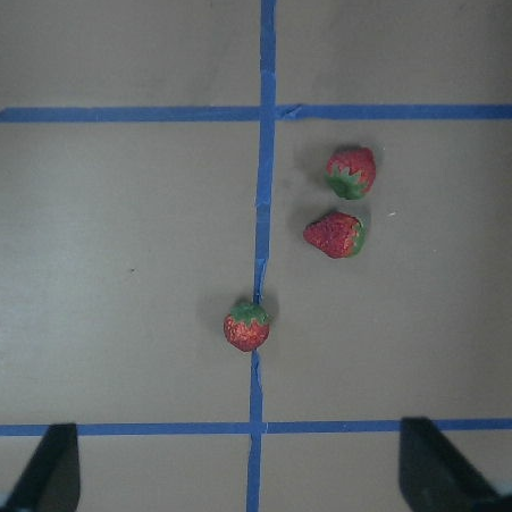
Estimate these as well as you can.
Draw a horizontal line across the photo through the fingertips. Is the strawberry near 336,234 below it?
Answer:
No.
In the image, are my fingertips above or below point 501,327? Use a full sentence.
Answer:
The fingertips appear below point 501,327 in the image.
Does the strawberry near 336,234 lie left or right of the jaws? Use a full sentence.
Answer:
The lateral correction needed for the strawberry near 336,234 is to the right.
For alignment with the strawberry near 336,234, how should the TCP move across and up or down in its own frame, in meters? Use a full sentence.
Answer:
The sideways and vertical offset from the gripper's axis to the strawberry near 336,234 is 0.078m to the right and 0.044m up.
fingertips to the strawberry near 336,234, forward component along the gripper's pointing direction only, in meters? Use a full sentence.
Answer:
Moving straight along its axis, the tool tip reaches the level of the strawberry near 336,234 after 0.190m.
